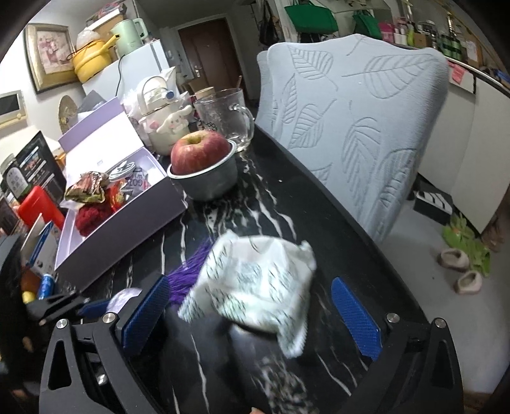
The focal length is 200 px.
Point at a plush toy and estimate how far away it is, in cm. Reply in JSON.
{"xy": [172, 127], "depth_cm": 36.1}
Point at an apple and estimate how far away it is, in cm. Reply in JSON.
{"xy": [199, 153], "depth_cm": 20.7}
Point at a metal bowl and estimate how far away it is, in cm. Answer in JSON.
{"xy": [210, 185], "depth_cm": 23.0}
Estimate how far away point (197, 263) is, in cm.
19.6
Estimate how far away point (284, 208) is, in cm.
22.2
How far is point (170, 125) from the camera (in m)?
0.354
